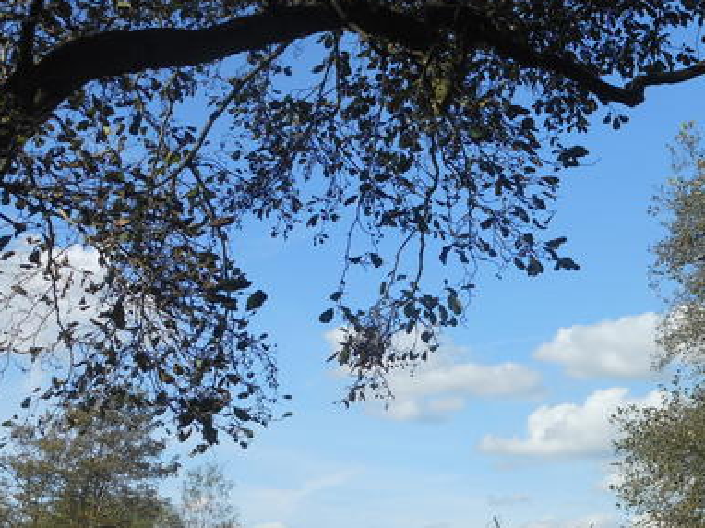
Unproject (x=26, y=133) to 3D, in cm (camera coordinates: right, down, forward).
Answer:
(-162, -65, 605)

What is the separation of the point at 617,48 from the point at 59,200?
154 inches

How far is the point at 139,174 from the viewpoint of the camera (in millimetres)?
7127

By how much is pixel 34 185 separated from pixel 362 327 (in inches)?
94.0

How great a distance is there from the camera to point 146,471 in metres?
28.7

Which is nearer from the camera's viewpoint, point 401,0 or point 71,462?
point 401,0

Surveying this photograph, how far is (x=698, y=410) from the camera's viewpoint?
53.1 ft

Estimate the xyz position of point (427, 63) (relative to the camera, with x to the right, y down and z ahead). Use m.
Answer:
(0.44, -1.16, 6.75)

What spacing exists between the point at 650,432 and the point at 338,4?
11.9m

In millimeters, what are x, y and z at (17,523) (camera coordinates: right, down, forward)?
(-7937, 6211, 28447)

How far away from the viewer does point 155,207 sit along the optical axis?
708cm

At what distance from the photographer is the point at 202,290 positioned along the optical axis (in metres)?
6.95

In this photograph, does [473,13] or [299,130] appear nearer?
[473,13]

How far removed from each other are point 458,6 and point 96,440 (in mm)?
22943

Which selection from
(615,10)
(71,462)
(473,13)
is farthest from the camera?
(71,462)

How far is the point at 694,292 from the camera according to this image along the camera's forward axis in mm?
17140

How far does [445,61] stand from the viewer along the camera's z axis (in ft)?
23.1

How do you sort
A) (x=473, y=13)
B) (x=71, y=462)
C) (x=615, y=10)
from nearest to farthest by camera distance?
(x=473, y=13) → (x=615, y=10) → (x=71, y=462)

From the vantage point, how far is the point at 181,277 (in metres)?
7.08

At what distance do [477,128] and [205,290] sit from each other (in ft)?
6.89

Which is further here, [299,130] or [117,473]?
[117,473]

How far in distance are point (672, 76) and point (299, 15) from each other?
7.33 ft

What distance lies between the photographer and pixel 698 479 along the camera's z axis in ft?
52.4
